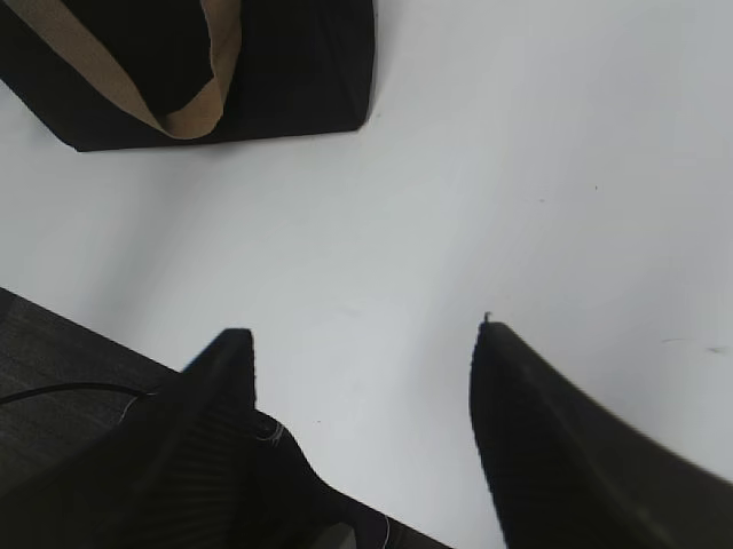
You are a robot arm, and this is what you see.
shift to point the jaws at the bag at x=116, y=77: Left 15.9 cm; up 2.4 cm.
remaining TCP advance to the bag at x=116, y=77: 29.8 cm.
